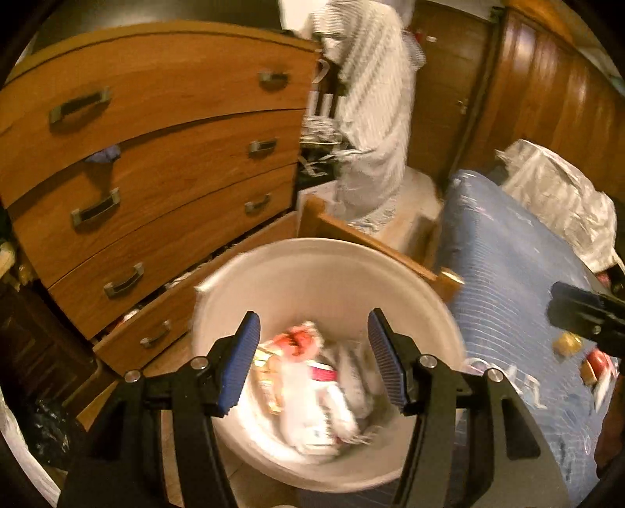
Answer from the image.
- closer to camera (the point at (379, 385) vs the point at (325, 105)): the point at (379, 385)
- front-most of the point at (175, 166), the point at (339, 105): the point at (175, 166)
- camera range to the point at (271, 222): 824 mm
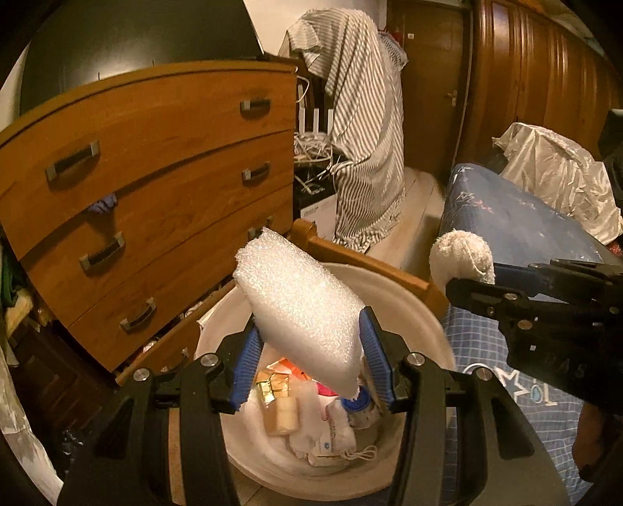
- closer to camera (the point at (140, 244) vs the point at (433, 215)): the point at (140, 244)
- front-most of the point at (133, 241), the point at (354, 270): the point at (354, 270)
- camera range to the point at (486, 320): 257 mm
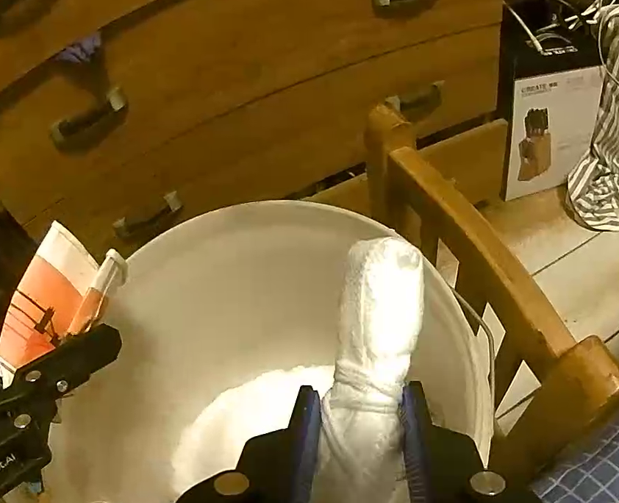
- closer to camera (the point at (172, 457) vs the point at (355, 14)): the point at (172, 457)
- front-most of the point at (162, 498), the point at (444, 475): the point at (444, 475)
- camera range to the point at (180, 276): 301 mm
